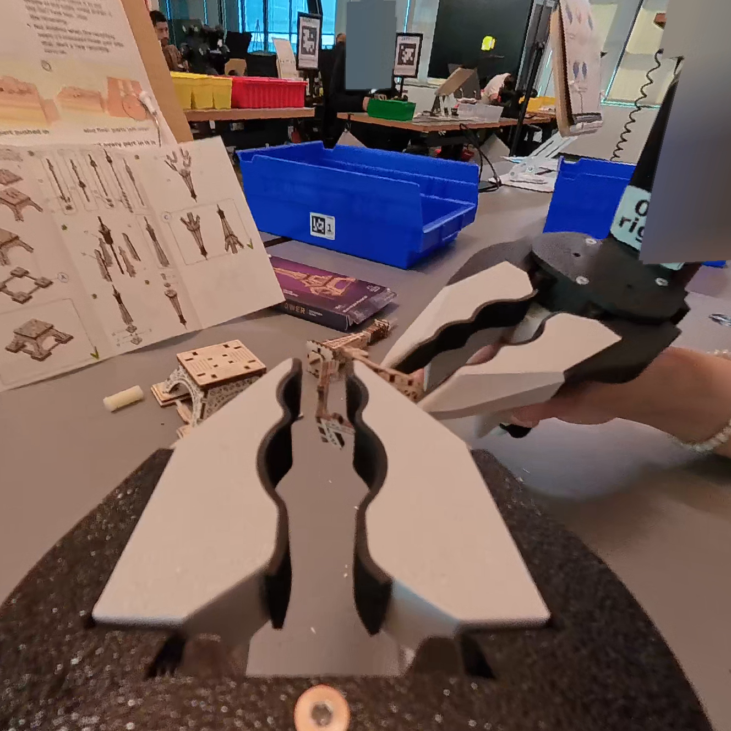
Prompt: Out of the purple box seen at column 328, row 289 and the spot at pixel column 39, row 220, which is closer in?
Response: spot at pixel column 39, row 220

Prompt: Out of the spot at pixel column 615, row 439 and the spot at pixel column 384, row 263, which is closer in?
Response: spot at pixel column 615, row 439

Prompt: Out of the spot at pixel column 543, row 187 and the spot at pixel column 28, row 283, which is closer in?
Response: spot at pixel column 28, row 283

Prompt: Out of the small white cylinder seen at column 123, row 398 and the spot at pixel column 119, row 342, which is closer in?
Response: small white cylinder seen at column 123, row 398

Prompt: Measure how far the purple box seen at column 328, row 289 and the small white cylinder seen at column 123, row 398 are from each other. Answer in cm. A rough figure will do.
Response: 24

